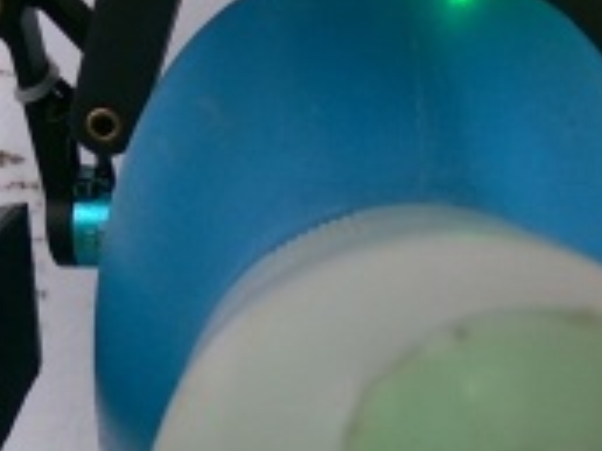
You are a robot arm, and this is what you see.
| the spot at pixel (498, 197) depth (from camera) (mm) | 68 |
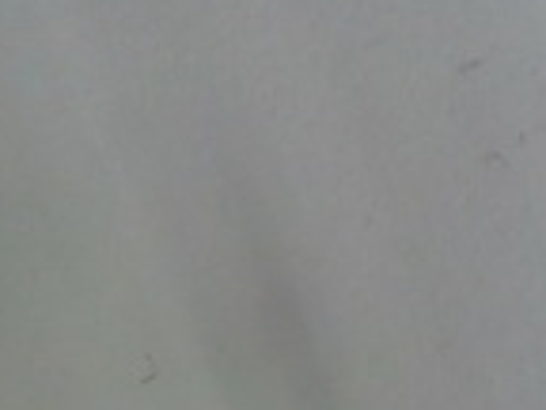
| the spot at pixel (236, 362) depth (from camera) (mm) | 235 |
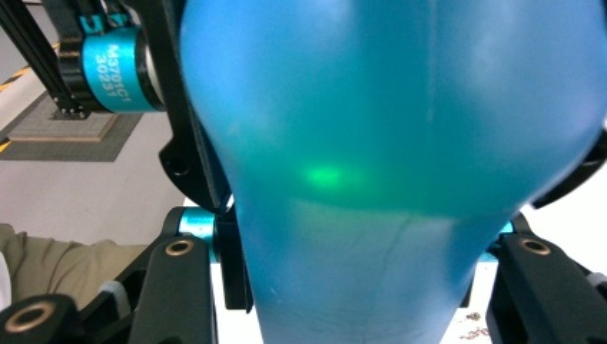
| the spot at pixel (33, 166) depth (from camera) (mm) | 1245 |
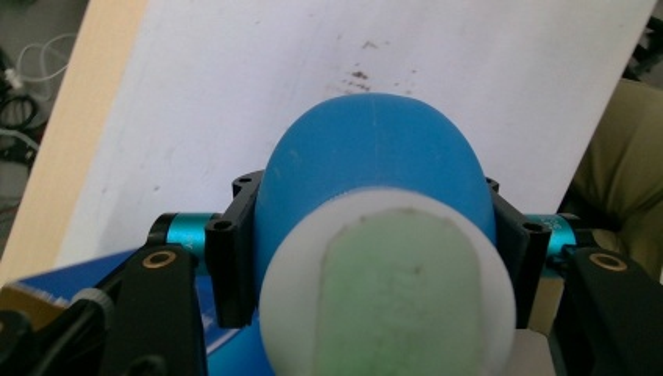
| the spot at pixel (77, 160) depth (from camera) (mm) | 420 |
